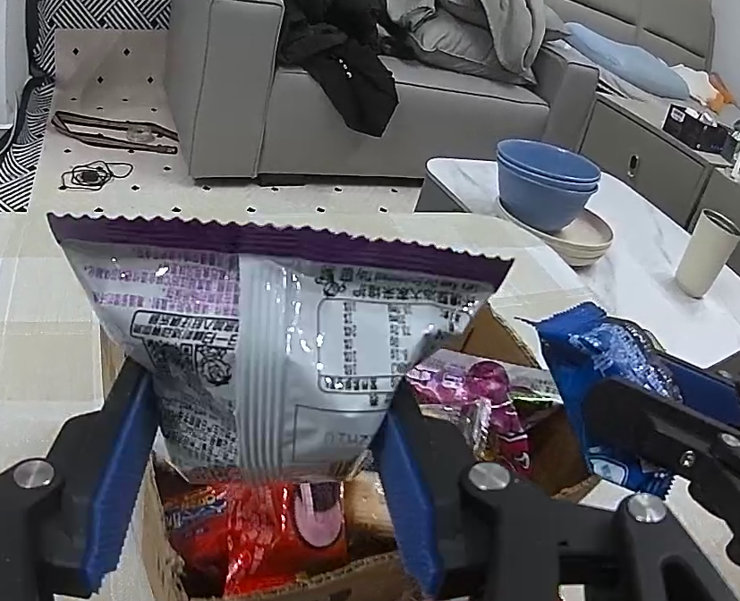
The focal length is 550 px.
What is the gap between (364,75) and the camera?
169.5 cm

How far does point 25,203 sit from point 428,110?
1.422m

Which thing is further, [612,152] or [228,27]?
[612,152]

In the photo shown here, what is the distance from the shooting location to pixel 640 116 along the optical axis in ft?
5.845

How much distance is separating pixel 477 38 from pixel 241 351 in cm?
244.9

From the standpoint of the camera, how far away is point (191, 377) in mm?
102

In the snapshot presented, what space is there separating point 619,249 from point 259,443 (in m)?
1.244

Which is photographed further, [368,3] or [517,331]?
[368,3]

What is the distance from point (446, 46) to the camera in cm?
216.4

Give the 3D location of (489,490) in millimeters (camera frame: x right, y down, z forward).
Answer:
(19, 29, 81)

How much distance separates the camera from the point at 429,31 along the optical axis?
7.040ft

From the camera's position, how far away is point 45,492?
0.067 meters

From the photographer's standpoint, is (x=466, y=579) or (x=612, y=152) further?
(x=612, y=152)

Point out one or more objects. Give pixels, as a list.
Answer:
- red packet (250, 526)

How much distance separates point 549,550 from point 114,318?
85mm

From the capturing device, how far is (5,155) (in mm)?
1584

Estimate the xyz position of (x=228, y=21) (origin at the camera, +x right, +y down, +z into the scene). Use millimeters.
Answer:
(-393, -813, 1426)

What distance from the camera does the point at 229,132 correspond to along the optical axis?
1651 mm
